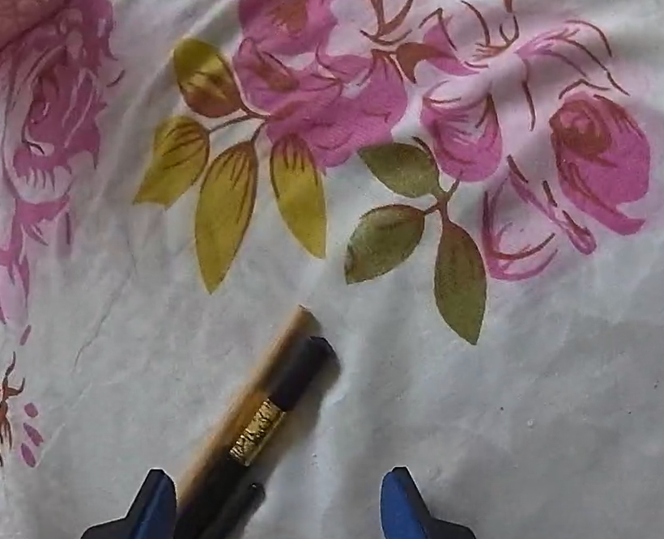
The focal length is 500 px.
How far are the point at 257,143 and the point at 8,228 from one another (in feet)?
0.378

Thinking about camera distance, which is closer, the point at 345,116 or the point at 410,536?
the point at 410,536

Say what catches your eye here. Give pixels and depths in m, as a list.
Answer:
- black chopstick (289, 382): 0.133 m

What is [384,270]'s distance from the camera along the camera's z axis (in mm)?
134

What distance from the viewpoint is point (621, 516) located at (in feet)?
0.348

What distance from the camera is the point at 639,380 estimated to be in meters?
0.112

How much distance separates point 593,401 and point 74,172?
0.188 m

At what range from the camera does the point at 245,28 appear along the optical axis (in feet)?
0.520

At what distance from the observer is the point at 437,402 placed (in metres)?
0.125

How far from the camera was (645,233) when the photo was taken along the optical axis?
0.382ft

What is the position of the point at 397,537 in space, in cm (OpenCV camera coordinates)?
(1.6, 5.8, 9.8)

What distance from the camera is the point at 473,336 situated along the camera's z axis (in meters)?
0.125

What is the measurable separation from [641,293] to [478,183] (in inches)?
2.09

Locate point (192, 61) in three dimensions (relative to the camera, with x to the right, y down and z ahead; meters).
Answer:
(-0.047, -0.076, 0.162)

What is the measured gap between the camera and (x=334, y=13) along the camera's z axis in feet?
0.494

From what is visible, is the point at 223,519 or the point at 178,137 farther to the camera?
the point at 178,137

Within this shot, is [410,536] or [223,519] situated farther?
[223,519]

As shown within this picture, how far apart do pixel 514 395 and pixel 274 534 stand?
0.079 metres
